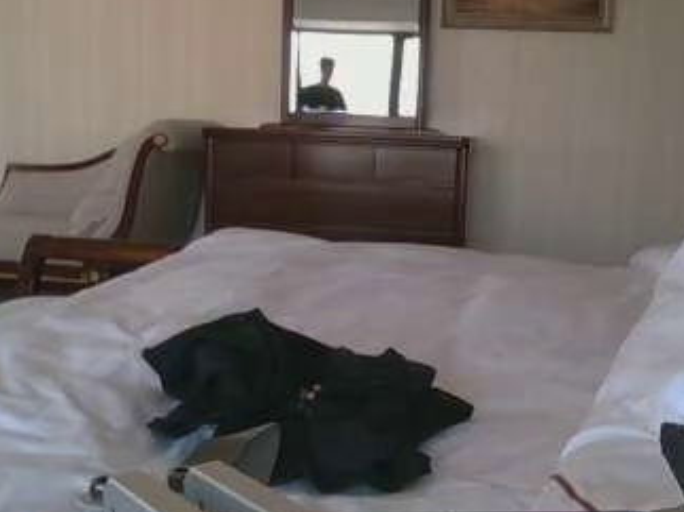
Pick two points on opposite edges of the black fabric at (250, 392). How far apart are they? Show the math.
Physical size ≈ 28.0 cm
Endpoints: (149, 364), (420, 441)
Size in pixels = sqrt((420 - 149)^2 + (441 - 364)^2) = 282 px
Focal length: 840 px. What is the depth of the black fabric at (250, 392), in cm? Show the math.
Distance = focal length * physical size / size in pixels = 840 * 28.0 / 282 = 83.4 cm
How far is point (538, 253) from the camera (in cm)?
399.3
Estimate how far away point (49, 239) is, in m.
2.187
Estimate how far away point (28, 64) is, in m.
4.077
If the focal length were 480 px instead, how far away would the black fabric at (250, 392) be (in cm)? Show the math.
Distance = focal length * physical size / size in pixels = 480 * 28.0 / 282 = 47.7 cm
